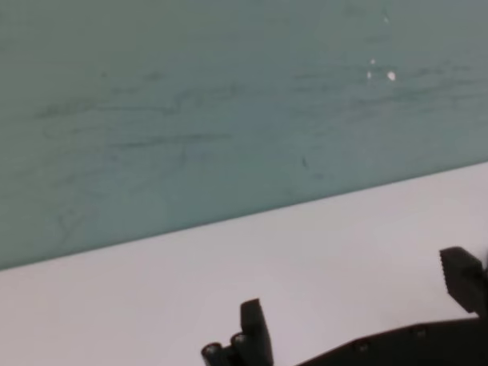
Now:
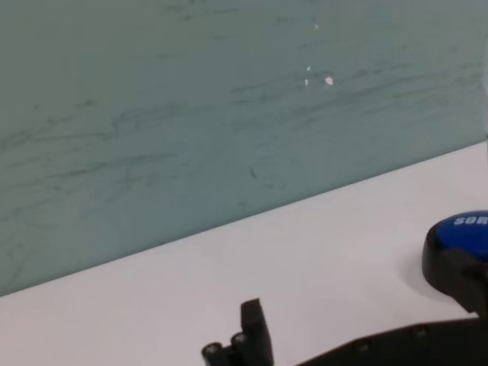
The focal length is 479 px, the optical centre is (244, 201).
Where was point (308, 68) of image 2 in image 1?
[372, 61]
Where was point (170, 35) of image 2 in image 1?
[242, 15]
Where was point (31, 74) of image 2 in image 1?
[103, 42]
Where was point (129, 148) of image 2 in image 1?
[187, 125]
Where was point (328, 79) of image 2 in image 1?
[390, 74]
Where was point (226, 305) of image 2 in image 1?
[281, 290]
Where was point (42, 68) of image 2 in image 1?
[114, 36]
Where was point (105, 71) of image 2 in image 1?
[174, 46]
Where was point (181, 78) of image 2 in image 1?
[246, 60]
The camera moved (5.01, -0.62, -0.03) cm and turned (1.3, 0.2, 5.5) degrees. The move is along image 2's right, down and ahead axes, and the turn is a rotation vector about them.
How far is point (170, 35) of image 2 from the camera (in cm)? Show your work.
Same point in image 1: (242, 15)
Lens distortion: small
Corrected for the turn = (242, 15) rotated by (-1.3, -0.2, -5.5) degrees = (223, 28)
Disparity in x = 223 − 170 = 53 px
Pixels from centre = 223 − 244 = -21 px
Depth = (focal length × move right − pixels from centre × move ahead) ÷ disparity = (479 × 5.01 − (-21) × (-0.03)) ÷ 53 = (2399.79 − 0.63) ÷ 53 = 2399.16 ÷ 53 = 45.3 cm
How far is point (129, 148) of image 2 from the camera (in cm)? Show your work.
Same point in image 1: (187, 125)
Lens distortion: small
Corrected for the turn = (187, 125) rotated by (-1.3, -0.2, -5.5) degrees = (179, 142)
Disparity in x = 179 − 129 = 50 px
Pixels from centre = 179 − 244 = -65 px
Depth = (focal length × move right − pixels from centre × move ahead) ÷ disparity = (479 × 5.01 − (-65) × (-0.03)) ÷ 50 = (2399.79 − 1.95) ÷ 50 = 2397.84 ÷ 50 = 48.0 cm
